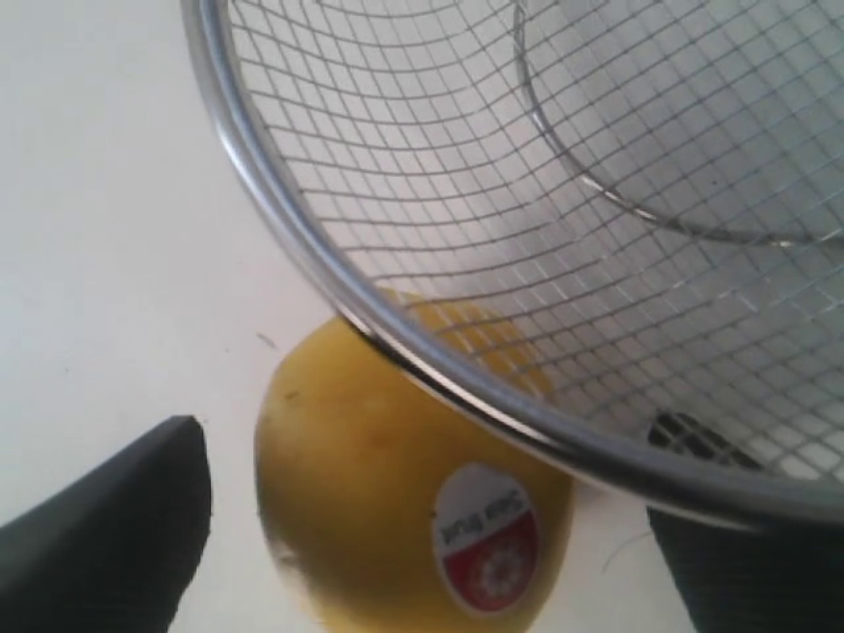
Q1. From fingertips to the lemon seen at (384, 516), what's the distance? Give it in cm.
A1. 3.1

